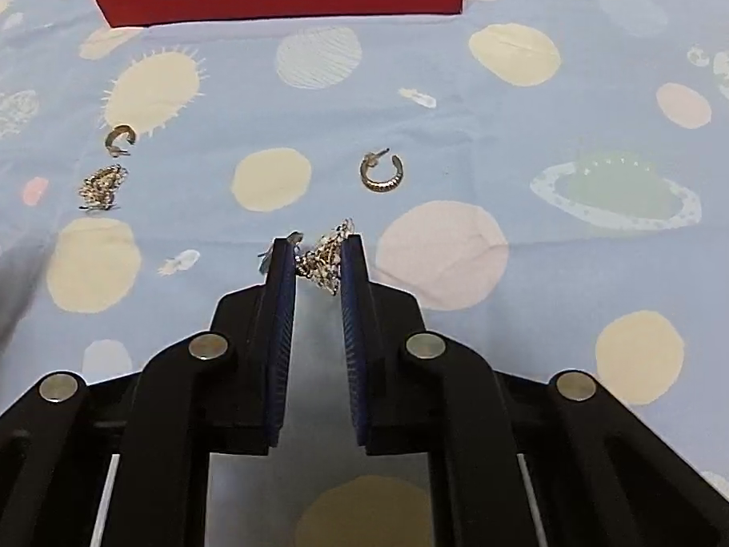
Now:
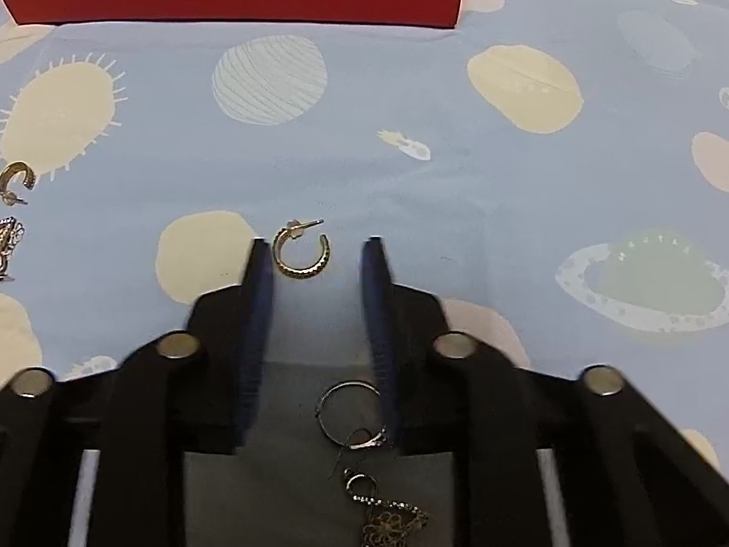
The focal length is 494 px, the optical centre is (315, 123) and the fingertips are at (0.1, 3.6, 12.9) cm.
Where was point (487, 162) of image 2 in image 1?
[479, 107]
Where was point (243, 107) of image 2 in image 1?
[298, 77]
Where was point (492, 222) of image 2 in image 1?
[480, 146]
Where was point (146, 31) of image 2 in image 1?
[218, 28]
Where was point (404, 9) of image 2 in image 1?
[419, 1]
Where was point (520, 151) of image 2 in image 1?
[507, 99]
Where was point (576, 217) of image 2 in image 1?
[549, 144]
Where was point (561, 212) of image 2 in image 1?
[536, 140]
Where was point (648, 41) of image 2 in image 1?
[625, 15]
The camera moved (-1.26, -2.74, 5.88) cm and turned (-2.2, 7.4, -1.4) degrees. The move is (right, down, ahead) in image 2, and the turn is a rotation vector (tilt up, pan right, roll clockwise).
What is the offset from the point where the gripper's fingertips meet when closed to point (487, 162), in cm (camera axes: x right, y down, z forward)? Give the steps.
Match in image 1: (479, 107)
Lens distortion: small
With the camera's turn undone = (479, 107) rotated by (2.2, -7.4, 1.4) degrees = (411, 92)
Parallax in x = 411 - 487 = -76 px
Pixels from centre = 411 - 315 = 96 px
Depth = (focal length · move right - pixels from centre · move ahead) / parallax = (494 · (-1.26) - 96 · 5.88) / (-76) = (-622.44 - 564.48) / (-76) = -1186.92 / (-76) = 15.6 cm
Right of the camera ≈ 5.7 cm
Down from the camera ≈ 1.3 cm
From the fingertips = (right, down, depth) - fingertips = (5.7, 1.3, 15.6) - (0.1, 3.6, 12.9) = (5.6, -2.3, 2.7) cm
Between the fingers? no
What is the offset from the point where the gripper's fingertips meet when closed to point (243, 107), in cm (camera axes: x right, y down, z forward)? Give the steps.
Match in image 1: (298, 77)
Lens distortion: small
With the camera's turn undone = (298, 77) rotated by (2.2, -7.4, 1.4) degrees = (235, 56)
Parallax in y = 56 - 107 = -51 px
Pixels from centre = 56 - 123 = -67 px
Depth = (focal length · move down - pixels from centre · move ahead) / parallax = (494 · (-2.74) - (-67) · 5.88) / (-51) = (-1353.56 - (-393.96)) / (-51) = -959.6 / (-51) = 18.8 cm
Right of the camera = (x - centre x) · depth / focal length = (243 - 315) · 18.8 / 494 = -2.7 cm
Down from the camera = (y - centre y) · depth / focal length = (107 - 123) · 18.8 / 494 = -0.6 cm
From the fingertips = (right, down, depth) - fingertips = (-2.7, -0.6, 18.8) - (0.1, 3.6, 12.9) = (-2.8, -4.2, 5.9) cm
Between the fingers? no
